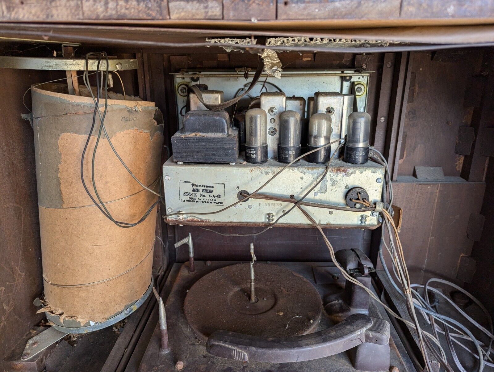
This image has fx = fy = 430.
**Question:** Edge to edge, how wide is the cardboard speaker cylinder? Give it in m.
**Answer:** 0.171 metres

**Question:** Distance of the turntable platter from the lens? Give it in m.
**Answer:** 0.630 metres

**Question:** Give an estimate of the overall length of the cardboard speaker cylinder. Give it in m.
**Answer:** 0.342 metres

